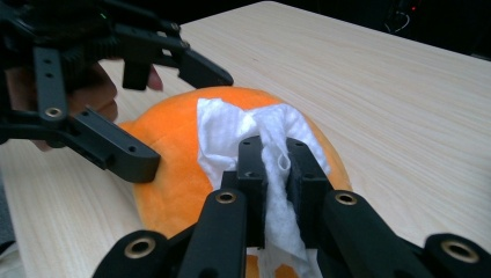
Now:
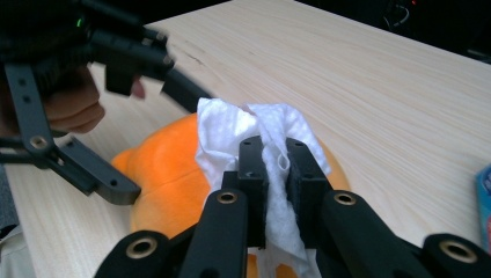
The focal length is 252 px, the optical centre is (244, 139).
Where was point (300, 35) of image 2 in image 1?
[304, 41]
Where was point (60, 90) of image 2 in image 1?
moved
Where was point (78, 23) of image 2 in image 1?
moved
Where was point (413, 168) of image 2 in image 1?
[431, 173]
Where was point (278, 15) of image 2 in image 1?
[281, 22]
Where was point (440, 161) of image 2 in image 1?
[459, 165]
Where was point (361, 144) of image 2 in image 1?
[374, 148]
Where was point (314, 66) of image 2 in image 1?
[320, 71]
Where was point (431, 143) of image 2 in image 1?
[447, 146]
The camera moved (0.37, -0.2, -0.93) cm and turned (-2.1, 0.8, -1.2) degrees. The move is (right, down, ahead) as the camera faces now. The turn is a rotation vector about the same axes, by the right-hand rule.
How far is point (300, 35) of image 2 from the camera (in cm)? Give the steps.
Match in image 1: (304, 41)
Lens distortion: small
Without the rotation = (304, 41) rotated by (2.1, -0.8, 1.2) degrees = (303, 32)
Disparity in x = 303 − 300 = 3 px, too small to triangulate
Depth by eye ≈ 46.2 cm
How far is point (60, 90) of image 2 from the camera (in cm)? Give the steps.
Match in image 1: it moved, so can't triangulate
Depth by eye ≈ 16.0 cm
